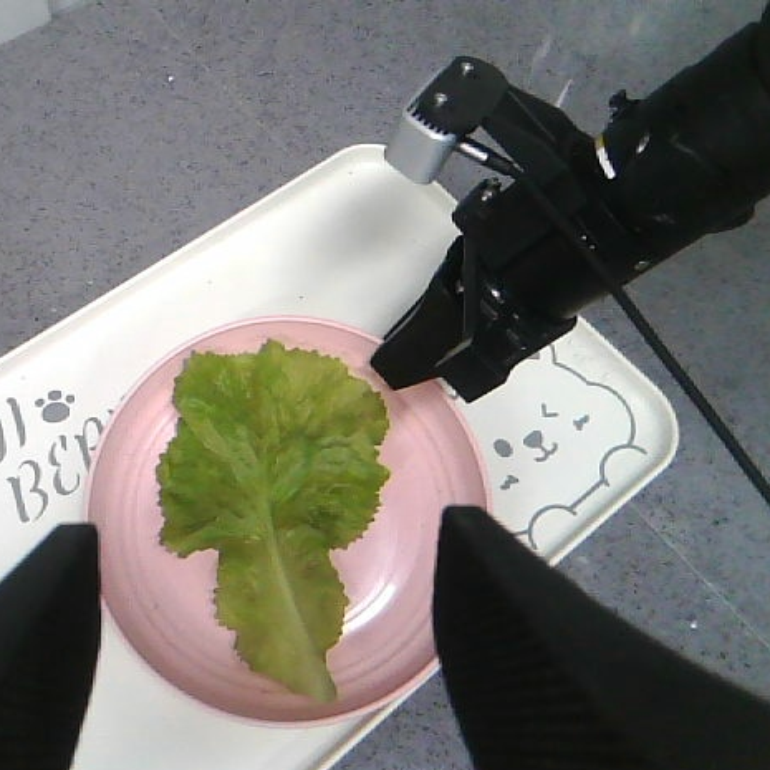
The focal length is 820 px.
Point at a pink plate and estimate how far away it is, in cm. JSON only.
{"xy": [158, 591], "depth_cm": 41.1}
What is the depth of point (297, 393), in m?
0.443
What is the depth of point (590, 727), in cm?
7.1
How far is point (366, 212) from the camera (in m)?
0.513
